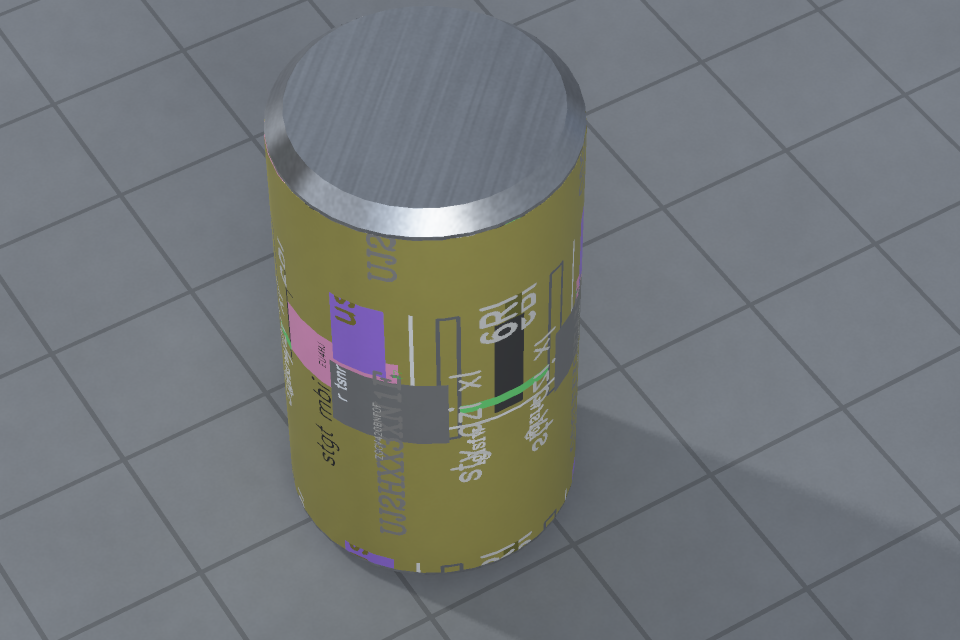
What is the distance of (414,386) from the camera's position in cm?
60.6

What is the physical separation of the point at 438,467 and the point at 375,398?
25 millimetres

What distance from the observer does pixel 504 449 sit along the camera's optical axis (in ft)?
2.06

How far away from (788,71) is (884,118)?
0.097ft

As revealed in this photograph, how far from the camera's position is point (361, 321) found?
594mm

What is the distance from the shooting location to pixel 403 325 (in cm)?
59.1

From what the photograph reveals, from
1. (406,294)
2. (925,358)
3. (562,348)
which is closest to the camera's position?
(406,294)

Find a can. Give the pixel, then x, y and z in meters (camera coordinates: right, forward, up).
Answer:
(429, 283), at (-0.010, 0.581, 0.007)

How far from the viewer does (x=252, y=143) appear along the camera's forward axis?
751 millimetres

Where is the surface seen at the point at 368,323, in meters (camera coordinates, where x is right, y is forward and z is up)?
(-0.023, 0.594, -0.001)

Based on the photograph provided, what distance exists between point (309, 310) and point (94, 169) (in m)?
0.16

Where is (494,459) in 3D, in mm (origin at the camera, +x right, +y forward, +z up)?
(3, 630, -30)

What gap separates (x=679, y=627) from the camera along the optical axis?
0.65 m

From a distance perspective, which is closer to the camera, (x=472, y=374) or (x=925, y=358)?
(x=472, y=374)

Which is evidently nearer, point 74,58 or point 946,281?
point 946,281

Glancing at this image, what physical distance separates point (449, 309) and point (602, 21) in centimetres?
21.2

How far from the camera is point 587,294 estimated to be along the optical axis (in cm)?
71.7

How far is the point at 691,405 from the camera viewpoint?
69.4 centimetres
